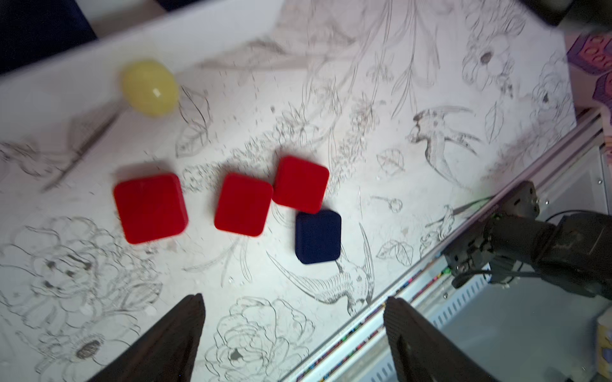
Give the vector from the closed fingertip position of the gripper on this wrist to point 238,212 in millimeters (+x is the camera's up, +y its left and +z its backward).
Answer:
(26, 60, -126)

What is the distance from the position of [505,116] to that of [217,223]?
448mm

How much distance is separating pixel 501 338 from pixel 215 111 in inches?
24.00

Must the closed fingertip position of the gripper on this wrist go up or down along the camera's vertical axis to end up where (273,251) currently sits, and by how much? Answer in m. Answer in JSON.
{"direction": "down", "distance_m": 0.024}

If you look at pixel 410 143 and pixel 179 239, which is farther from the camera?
pixel 410 143

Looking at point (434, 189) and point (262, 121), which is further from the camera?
point (434, 189)

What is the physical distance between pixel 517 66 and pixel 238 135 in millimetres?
431

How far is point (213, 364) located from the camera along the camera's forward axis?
0.262 m

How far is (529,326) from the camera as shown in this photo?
42.5 centimetres

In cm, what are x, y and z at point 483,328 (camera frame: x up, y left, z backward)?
(-23.8, -33.7, -38.5)

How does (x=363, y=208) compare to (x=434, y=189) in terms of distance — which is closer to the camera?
(x=363, y=208)

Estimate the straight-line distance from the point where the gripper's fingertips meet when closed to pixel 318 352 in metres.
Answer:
0.266

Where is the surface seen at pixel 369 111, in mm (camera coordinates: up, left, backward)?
(90, -93, -272)

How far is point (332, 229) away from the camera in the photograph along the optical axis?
0.254m

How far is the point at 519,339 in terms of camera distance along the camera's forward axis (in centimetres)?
42.0

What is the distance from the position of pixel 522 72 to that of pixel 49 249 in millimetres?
641

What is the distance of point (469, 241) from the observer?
0.335 meters

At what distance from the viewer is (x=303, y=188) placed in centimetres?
23.8

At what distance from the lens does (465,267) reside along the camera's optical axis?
33.3 centimetres

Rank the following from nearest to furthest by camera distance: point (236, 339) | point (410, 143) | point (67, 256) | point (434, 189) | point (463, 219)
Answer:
point (67, 256) → point (236, 339) → point (410, 143) → point (434, 189) → point (463, 219)

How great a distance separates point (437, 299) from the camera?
1.124 feet

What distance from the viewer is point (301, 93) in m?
0.245

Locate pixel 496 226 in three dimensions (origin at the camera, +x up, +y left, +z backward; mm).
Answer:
(-58, -313, -335)

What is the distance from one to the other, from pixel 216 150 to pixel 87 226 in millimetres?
141

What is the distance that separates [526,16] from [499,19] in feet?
0.181

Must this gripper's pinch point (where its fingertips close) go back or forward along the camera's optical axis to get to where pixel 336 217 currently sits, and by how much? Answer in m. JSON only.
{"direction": "forward", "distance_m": 0.159}

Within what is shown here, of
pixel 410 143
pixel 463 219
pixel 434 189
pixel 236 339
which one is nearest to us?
pixel 236 339
